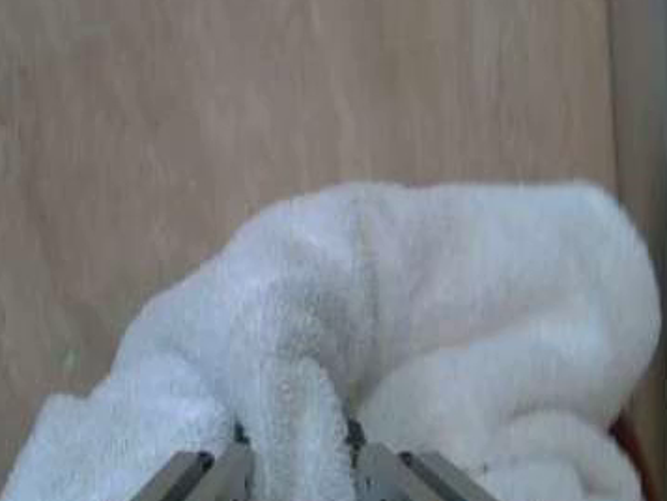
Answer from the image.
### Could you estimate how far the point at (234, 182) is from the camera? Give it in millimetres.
344 mm

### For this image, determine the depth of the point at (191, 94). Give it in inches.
13 in

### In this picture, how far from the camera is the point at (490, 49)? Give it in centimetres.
36 cm

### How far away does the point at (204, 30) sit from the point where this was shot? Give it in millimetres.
317 mm

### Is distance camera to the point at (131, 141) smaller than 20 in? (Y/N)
Y

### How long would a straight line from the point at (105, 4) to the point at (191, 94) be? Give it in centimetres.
6 cm

